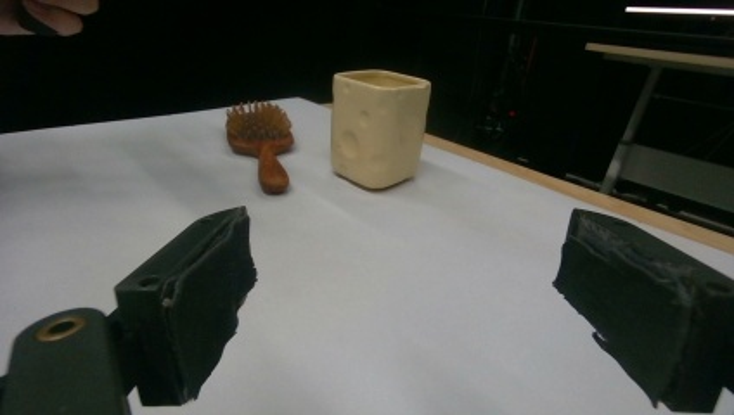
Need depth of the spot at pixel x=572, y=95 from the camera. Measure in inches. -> 62.6 in
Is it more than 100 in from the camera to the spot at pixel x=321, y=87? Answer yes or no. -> no
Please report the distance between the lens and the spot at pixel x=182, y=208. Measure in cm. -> 34.6 cm
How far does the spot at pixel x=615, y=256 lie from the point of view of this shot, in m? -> 0.070 m
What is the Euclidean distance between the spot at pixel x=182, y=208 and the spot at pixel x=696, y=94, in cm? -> 174.7 cm
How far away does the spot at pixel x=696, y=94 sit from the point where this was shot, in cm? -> 135.4 cm
